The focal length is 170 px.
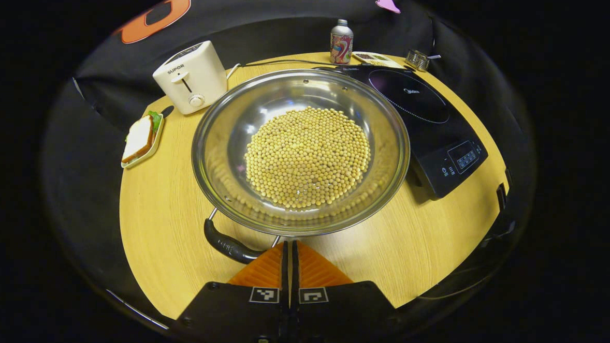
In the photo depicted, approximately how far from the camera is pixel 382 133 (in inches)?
8.30

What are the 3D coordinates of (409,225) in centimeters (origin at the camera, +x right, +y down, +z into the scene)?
(15.1, 8.6, 19.3)

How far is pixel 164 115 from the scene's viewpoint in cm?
31.0

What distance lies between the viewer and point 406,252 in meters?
0.175

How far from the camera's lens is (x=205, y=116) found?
0.187 metres

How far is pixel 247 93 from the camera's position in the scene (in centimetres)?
22.7

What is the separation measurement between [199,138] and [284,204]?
145 millimetres

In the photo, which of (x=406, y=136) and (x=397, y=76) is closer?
(x=406, y=136)

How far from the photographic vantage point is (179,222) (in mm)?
189

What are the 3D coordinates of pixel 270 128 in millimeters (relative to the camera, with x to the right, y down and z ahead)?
(-55, -80, 255)

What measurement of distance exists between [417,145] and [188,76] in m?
0.411

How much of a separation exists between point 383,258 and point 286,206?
0.506 feet

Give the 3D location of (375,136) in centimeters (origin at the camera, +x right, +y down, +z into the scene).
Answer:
(10.4, -5.9, 22.4)

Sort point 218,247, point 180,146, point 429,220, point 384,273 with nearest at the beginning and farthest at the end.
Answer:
point 218,247 < point 384,273 < point 429,220 < point 180,146

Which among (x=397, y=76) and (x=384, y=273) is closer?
(x=384, y=273)

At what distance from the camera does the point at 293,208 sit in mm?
198

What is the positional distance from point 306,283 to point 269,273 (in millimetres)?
26

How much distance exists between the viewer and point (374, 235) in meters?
0.190

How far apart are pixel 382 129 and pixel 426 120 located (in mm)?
106

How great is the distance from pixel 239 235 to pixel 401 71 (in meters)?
0.523

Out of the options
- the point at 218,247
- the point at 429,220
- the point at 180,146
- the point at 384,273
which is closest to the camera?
the point at 218,247

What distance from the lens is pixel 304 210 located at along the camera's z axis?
0.648 feet

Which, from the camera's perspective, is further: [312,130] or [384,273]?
[312,130]
